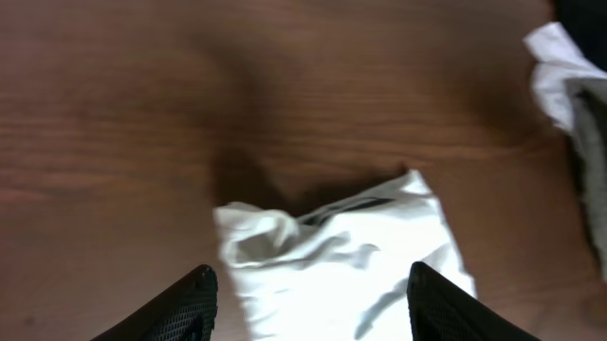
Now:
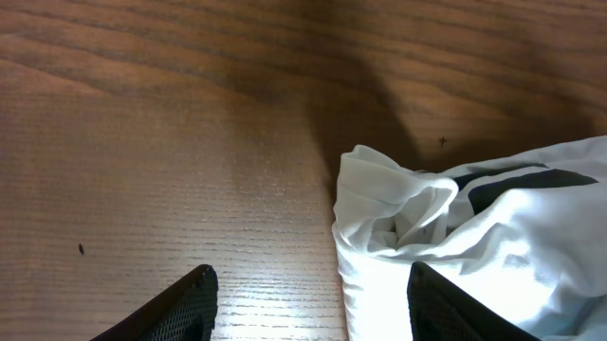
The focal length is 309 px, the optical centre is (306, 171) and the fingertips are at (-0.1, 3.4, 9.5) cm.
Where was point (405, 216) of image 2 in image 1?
[267, 242]
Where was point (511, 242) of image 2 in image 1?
[338, 247]
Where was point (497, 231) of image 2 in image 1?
[328, 242]
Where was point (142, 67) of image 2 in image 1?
[82, 175]
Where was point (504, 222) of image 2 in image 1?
[336, 235]
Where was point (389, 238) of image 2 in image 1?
[253, 254]
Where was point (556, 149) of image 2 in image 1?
[384, 186]
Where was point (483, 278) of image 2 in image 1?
[316, 270]
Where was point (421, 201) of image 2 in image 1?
[273, 228]
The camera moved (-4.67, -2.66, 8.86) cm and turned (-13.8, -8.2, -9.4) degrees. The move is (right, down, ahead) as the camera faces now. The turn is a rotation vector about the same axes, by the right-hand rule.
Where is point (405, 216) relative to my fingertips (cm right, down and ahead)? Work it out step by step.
Match in image 1: (267, 242)
Lens distortion: small
Corrected for the turn = (267, 242) rotated by (13.8, 8.2, 9.4) degrees = (307, 163)
Shift in x = 307 - 405 = -98 px
Pixels from centre = 307 - 306 = 1 px
Depth = (focal length × move right - pixels from centre × move ahead) / shift = (309 × (-4.67) - 1 × 8.86) / (-98) = (-1443.03 - 8.86) / (-98) = -1451.89 / (-98) = 14.8 cm
Right of the camera = (x - centre x) × depth / focal length = (405 - 306) × 14.8 / 309 = 4.7 cm
Down from the camera = (y - centre y) × depth / focal length = (216 - 171) × 14.8 / 309 = 2.2 cm
From the fingertips = (right, down, depth) - fingertips = (4.7, 2.2, 14.8) - (-0.1, 3.4, 9.5) = (4.8, -1.2, 5.3) cm
Between the fingers? no
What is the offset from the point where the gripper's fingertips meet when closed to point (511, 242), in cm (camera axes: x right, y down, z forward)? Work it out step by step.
Match in image 1: (338, 247)
Lens distortion: small
Corrected for the turn = (338, 247) rotated by (13.8, 8.2, 9.4) degrees = (375, 180)
Shift in x = 375 - 511 = -136 px
Pixels from centre = 375 - 306 = 69 px
Depth = (focal length × move right - pixels from centre × move ahead) / shift = (309 × (-4.67) - 69 × 8.86) / (-136) = (-1443.03 - 611.34) / (-136) = -2054.37 / (-136) = 15.1 cm
Right of the camera ≈ 10.2 cm
Down from the camera ≈ 3.5 cm
From the fingertips = (right, down, depth) - fingertips = (10.2, 3.5, 15.1) - (-0.1, 3.4, 9.5) = (10.3, 0.1, 5.6) cm
Between the fingers? no
